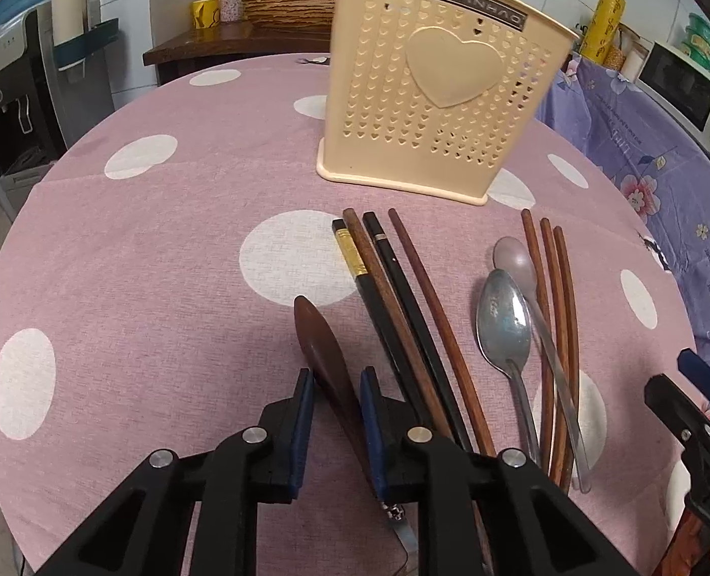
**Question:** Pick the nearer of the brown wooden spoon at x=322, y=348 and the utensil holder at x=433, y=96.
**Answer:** The brown wooden spoon.

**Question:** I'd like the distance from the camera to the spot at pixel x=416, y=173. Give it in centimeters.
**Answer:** Roughly 20.2 cm.

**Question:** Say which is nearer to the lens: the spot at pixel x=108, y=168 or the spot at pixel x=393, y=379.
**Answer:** The spot at pixel x=393, y=379.

